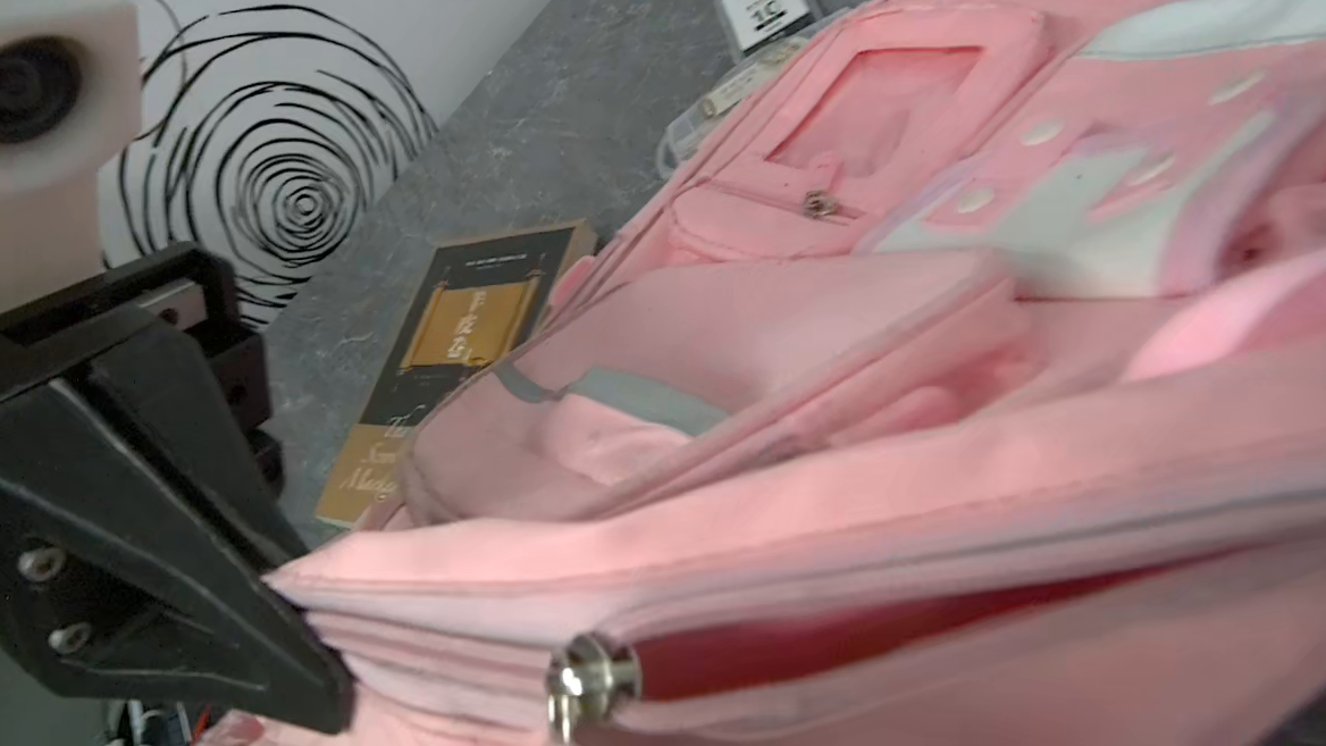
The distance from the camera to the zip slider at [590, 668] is 0.085 m.
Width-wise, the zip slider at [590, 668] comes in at 0.011 m.
